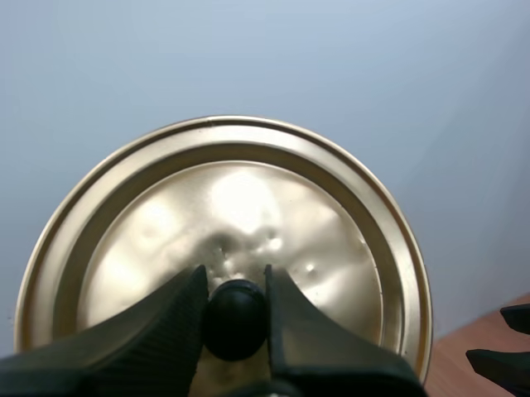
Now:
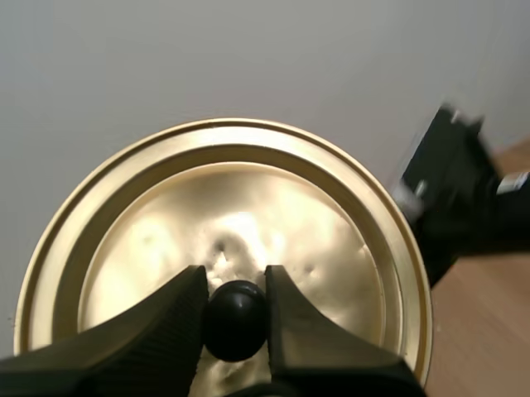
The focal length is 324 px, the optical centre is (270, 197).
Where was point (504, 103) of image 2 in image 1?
[492, 259]
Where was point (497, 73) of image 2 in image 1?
[476, 236]
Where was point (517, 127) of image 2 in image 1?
[512, 278]
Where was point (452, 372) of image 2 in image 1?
out of view
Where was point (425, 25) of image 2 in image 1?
[402, 209]
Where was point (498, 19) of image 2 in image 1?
[462, 200]
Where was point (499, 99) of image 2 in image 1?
[486, 256]
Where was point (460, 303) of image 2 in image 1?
out of view
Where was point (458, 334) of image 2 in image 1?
out of view
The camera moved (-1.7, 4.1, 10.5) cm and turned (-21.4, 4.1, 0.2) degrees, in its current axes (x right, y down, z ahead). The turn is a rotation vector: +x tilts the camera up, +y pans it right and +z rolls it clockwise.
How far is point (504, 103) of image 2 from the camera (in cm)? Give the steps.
In image 1: (492, 259)
Lens distortion: small
With the camera's turn undone = (492, 259) rotated by (21.4, -4.1, -0.2) degrees = (459, 136)
Shift in x = 459 - 504 = -45 px
Pixels from centre = 459 - 270 = 189 px
Depth = (focal length * move right - pixels from centre * move ahead) / shift = (324 * (-1.7) - 189 * 10.5) / (-45) = (-550.8 - 1984.5) / (-45) = -2535.3 / (-45) = 56.3 cm
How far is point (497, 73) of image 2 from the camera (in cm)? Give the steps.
In image 1: (476, 236)
Lens distortion: small
With the camera's turn undone = (476, 236) rotated by (21.4, -4.1, -0.2) degrees = (449, 113)
Shift in x = 449 - 497 = -48 px
Pixels from centre = 449 - 270 = 179 px
Depth = (focal length * move right - pixels from centre * move ahead) / shift = (324 * (-1.7) - 179 * 10.5) / (-48) = (-550.8 - 1879.5) / (-48) = -2430.3 / (-48) = 50.6 cm
